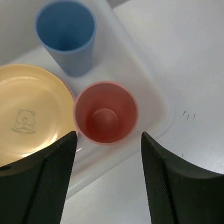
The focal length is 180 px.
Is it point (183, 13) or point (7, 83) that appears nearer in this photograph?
point (7, 83)

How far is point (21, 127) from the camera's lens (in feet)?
1.09

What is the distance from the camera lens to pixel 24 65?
0.32 meters

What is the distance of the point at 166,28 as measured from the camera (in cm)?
41.3

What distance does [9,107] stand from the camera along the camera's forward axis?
332 mm

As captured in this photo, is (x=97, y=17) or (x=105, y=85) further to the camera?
(x=97, y=17)

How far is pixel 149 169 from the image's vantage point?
108 millimetres

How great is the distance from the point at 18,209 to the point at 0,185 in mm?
19

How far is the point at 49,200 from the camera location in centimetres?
9.0

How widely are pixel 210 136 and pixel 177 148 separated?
0.08 metres

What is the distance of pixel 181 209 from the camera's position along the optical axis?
6.1 centimetres

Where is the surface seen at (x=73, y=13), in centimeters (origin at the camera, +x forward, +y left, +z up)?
(27.7, 5.7, 14.9)

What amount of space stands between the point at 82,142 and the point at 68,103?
8.3cm

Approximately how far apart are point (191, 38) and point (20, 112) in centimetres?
39.2

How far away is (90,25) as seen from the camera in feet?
0.90

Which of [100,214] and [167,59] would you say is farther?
[167,59]

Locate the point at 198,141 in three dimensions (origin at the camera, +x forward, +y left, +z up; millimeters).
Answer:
(373, -179, -60)
